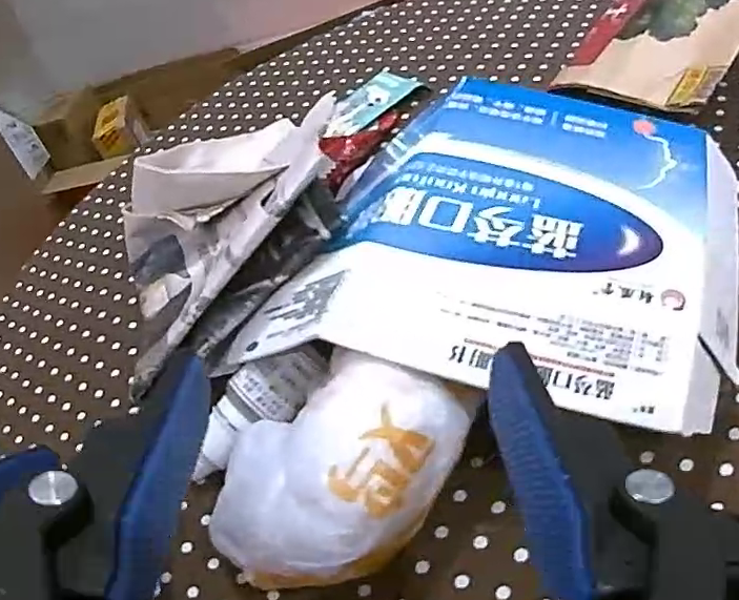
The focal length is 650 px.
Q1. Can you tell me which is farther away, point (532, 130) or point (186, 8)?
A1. Point (186, 8).

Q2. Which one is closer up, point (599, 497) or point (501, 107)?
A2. Point (599, 497).

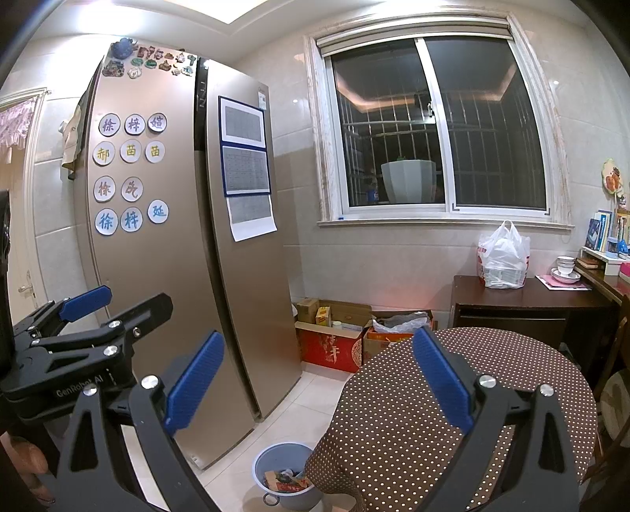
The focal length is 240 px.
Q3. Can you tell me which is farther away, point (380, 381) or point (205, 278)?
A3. Point (205, 278).

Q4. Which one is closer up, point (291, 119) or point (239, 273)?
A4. Point (239, 273).

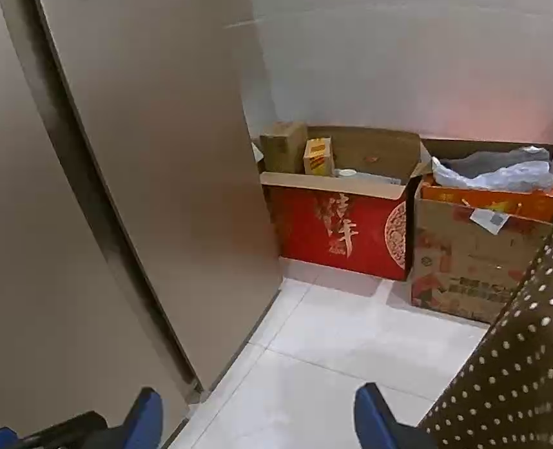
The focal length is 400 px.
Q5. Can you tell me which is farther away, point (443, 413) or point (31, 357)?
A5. Point (31, 357).

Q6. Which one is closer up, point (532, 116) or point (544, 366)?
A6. Point (544, 366).

